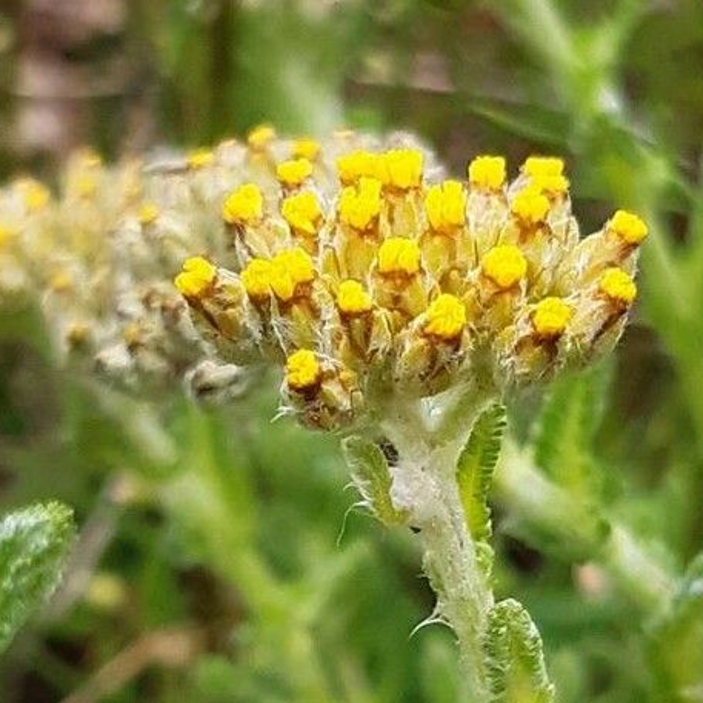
What's the depth of the flat-topped inflorescence at pixel (x=411, y=282) in this frame? A rough figure will do. Write numbers in words. fourteen centimetres
which is nearer, the hairy stem at pixel (x=474, y=606) or the surface at (x=665, y=683) the hairy stem at pixel (x=474, y=606)
does the camera sit more than 30 centimetres from the fuzzy leaf at pixel (x=511, y=693) no
How far from the camera would you say the surface at (x=313, y=303) is? A rough figure will do. Write numbers in words. fourteen centimetres
